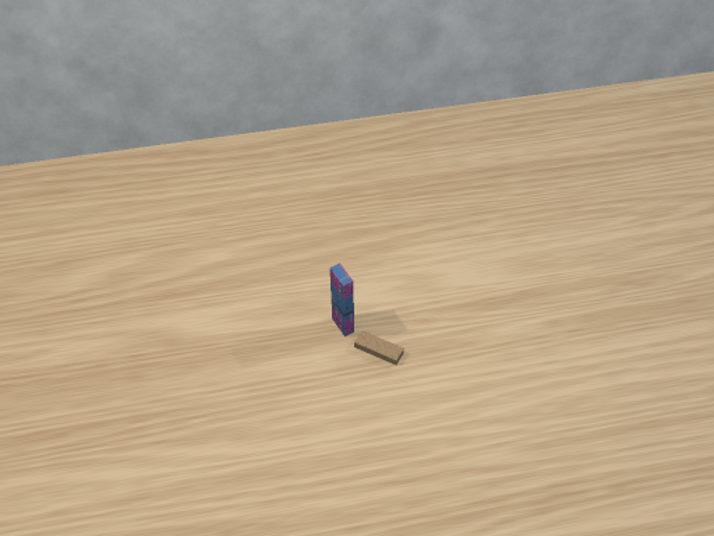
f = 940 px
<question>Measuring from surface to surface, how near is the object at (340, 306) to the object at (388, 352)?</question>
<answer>about 1.1 centimetres</answer>
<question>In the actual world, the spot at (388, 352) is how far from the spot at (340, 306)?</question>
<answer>about 8.0 centimetres</answer>
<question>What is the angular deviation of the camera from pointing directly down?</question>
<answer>about 39 degrees</answer>
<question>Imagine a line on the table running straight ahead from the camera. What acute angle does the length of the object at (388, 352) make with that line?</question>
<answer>about 61 degrees</answer>
